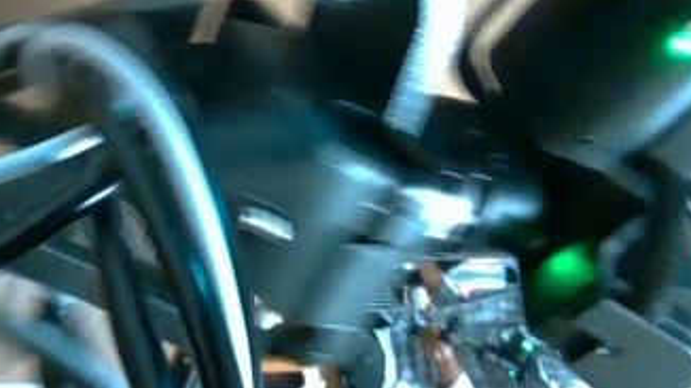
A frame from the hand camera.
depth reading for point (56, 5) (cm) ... 47
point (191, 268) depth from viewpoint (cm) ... 8
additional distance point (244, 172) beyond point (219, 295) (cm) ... 7
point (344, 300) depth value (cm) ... 17
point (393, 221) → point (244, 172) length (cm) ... 4
